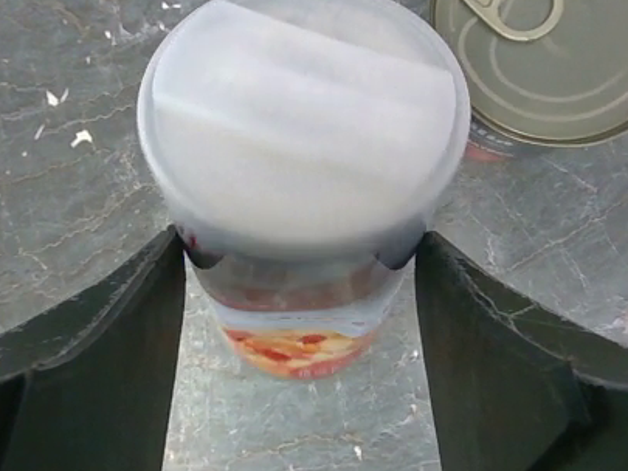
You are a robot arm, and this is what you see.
How much further from the camera does the surface at (503,273) appear to be than the surface at (501,381)? In inches, please. Use a full sentence.
Answer:
From the camera, the surface at (503,273) is more distant than the surface at (501,381) by 7.5 inches.
Along the viewing direction, how far away is the surface at (87,262)? In inches, please. Use a full sentence.
Answer:
From where the picture was taken, the surface at (87,262) is about 11.6 inches away.
At what distance from the camera does the surface at (323,315) appear? In inches, please. Use a full sentence.
Answer:
The surface at (323,315) is at a depth of 5.6 inches.
Depth reading at the surface at (557,182)? In inches, please. Use a full sentence.
Answer:
The image puts the surface at (557,182) at a depth of 10.6 inches.
How far is the surface at (496,251) from where the picture was taken? In inches, please. Use a full sentence.
Answer:
From where the picture was taken, the surface at (496,251) is about 10.8 inches away.
what depth is the surface at (613,183) at
In inches, please. Use a full sentence.
Answer:
In camera coordinates, the surface at (613,183) has a depth of 10.5 inches.
